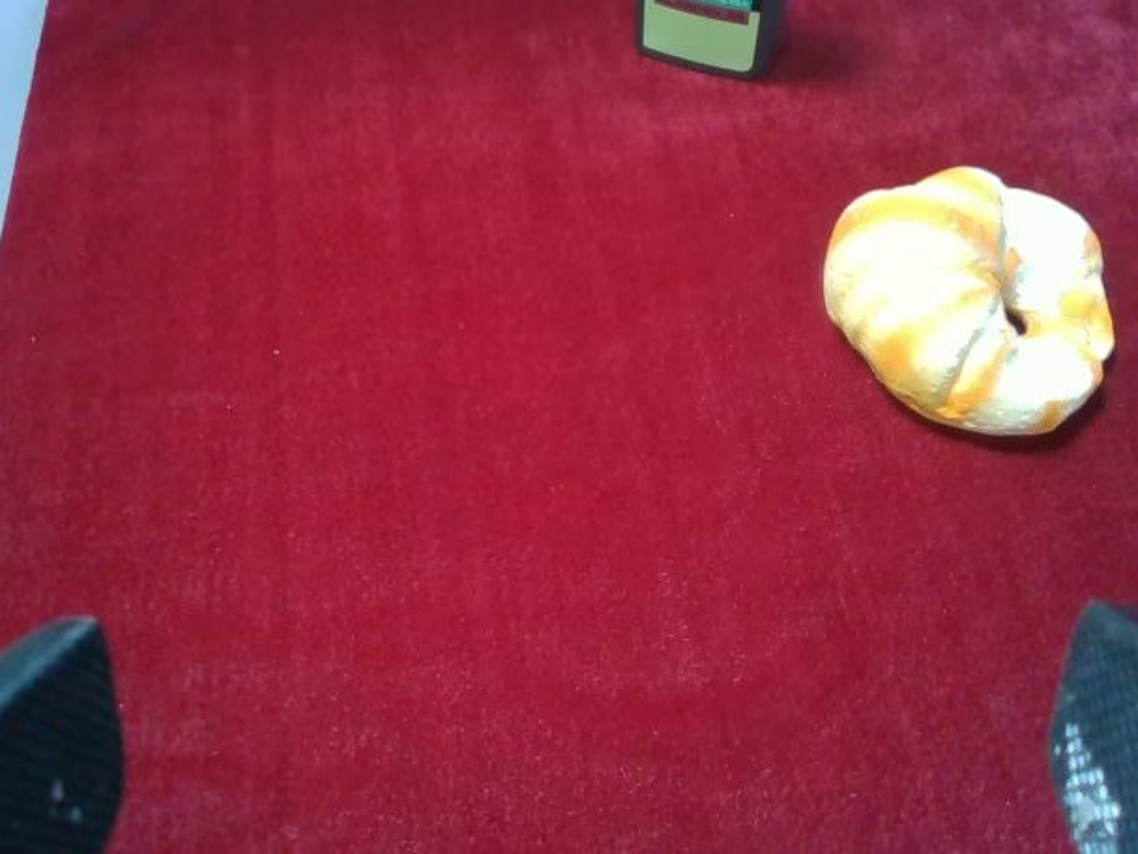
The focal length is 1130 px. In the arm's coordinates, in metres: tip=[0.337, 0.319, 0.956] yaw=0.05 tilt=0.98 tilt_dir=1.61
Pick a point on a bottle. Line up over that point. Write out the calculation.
Bottle: at (706, 12)
Spot straight below the gripper: below the picture
Offset right in the picture: about 0.071 m
Offset up in the picture: about 0.377 m
Picture right, in the arm's axes = (cos(yaw), sin(yaw)) = (cos(0.05), sin(0.05)) = (0.999, 0.050)
Picture up, in the arm's axes = (-sin(yaw), cos(yaw)) = (-0.050, 0.999)
Move = offset right * picture right + offset up * picture up = 0.071 * (0.999, 0.050) + 0.377 * (-0.050, 0.999) = (0.052, 0.380) m
Goal = tip + move = (0.337, 0.319) + (0.052, 0.380) = (0.389, 0.699) m
Distance to move = sqrt(0.052^2 + 0.380^2) = 0.384 m
Lined up already (within 0.02 m)? 0.384 >= 0.02, so no
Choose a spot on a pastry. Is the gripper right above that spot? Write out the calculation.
Pastry: at (972, 300)
Spot straight below the gripper: below the picture
Offset right in the picture: about 0.151 m
Offset up in the picture: about 0.210 m
Picture right, in the arm's axes = (cos(yaw), sin(yaw)) = (cos(0.05), sin(0.05)) = (0.999, 0.050)
Picture up, in the arm's axes = (-sin(yaw), cos(yaw)) = (-0.050, 0.999)
Move = offset right * picture right + offset up * picture up = 0.151 * (0.999, 0.050) + 0.210 * (-0.050, 0.999) = (0.140, 0.217) m
Goal = tip + move = (0.337, 0.319) + (0.140, 0.217) = (0.477, 0.536) m
Distance to move = sqrt(0.140^2 + 0.217^2) = 0.258 m
Lined up (within 0.02 m)? 0.258 >= 0.02, so no
